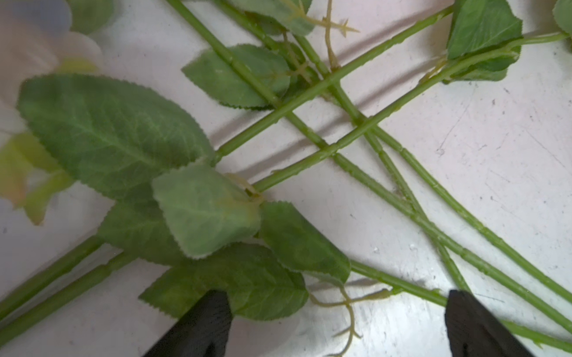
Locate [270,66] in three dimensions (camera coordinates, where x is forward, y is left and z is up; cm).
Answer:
(14.8, 0.7, 5.4)

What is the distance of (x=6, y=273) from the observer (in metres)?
0.138

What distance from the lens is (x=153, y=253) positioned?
125 millimetres

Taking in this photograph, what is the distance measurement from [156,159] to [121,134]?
0.013 m

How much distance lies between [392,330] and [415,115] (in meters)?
0.109

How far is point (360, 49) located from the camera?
0.162m

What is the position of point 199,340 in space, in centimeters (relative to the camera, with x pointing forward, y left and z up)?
(8.8, 2.2, -3.9)

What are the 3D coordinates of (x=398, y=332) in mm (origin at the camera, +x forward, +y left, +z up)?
(151, -58, -73)

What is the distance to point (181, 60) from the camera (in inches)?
5.94

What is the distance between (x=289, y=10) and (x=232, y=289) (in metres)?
0.117

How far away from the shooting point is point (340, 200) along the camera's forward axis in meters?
0.153

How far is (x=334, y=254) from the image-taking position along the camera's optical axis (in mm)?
139

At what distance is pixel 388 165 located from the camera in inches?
5.97

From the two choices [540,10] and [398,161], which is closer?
[398,161]

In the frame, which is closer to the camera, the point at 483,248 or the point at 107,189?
the point at 107,189

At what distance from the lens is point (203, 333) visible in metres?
0.089

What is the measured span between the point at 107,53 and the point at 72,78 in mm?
58

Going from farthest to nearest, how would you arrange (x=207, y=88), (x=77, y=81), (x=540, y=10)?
(x=540, y=10)
(x=207, y=88)
(x=77, y=81)

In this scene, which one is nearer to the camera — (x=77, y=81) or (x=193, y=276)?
(x=77, y=81)

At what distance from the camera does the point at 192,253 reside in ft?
0.310

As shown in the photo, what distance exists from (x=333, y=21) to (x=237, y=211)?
118 mm

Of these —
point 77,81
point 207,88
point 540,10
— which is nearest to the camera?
point 77,81

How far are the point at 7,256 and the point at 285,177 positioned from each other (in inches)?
4.36
